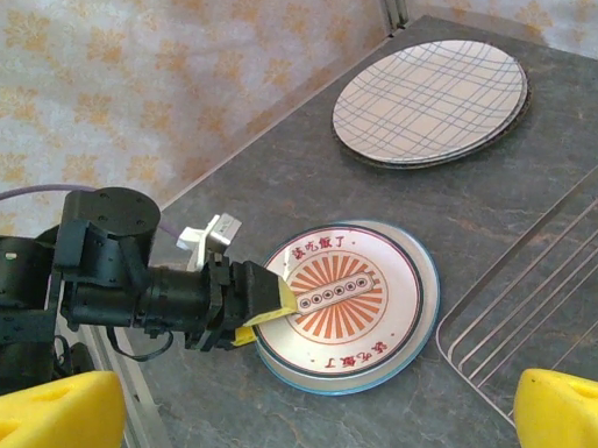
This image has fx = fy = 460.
Measured along the approach axis, the fingertips are short of the dish rack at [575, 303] by 271 mm.
The arm's lateral step to align the jaws with the dish rack is 236 mm to the right.
